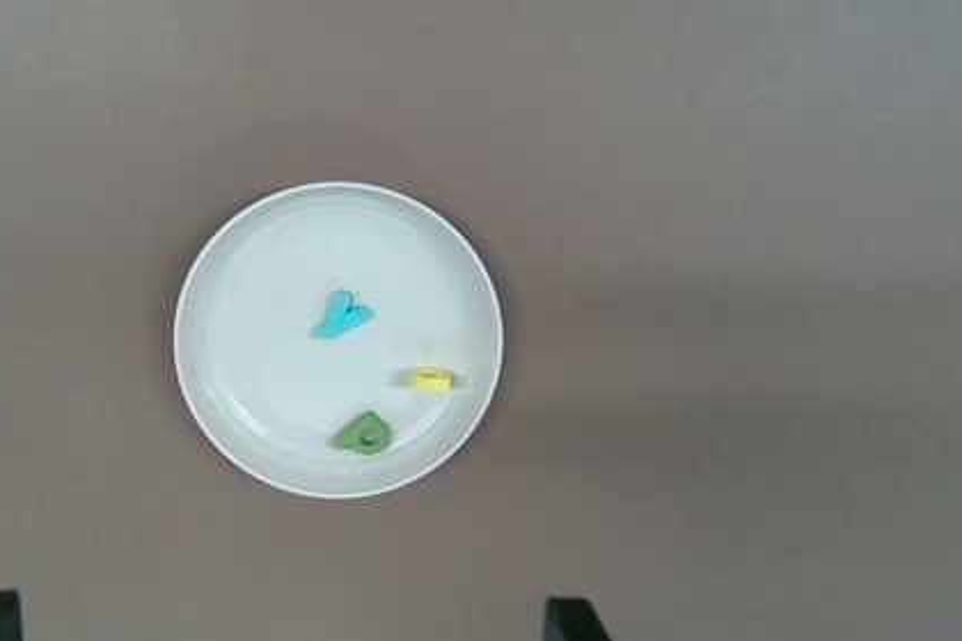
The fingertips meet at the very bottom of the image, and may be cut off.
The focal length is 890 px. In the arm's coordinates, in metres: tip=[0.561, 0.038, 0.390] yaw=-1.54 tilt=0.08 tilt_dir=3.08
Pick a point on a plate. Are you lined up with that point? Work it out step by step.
Plate: at (335, 289)
Where the gripper would land: (329, 269)
Gap right in the picture ≈ 0.004 m
Gap up in the picture ≈ -0.013 m
Picture right, in the arm's axes = (cos(yaw), sin(yaw)) = (cos(-1.54), sin(-1.54)) = (0.031, -1.000)
Picture up, in the arm's axes = (-sin(yaw), cos(yaw)) = (1.000, 0.031)
Move = gap right · picture right + gap up · picture up = 0.004 · (0.031, -1.000) + (-0.013) · (1.000, 0.031) = (-0.013, -0.004) m
Target = tip + move = (0.561, 0.038) + (-0.013, -0.004) = (0.548, 0.034) m
Length of the move = √((-0.013)² + (-0.004)²) = 0.014 m
Lined up (within 0.02 m)? 0.014 < 0.02, so yes
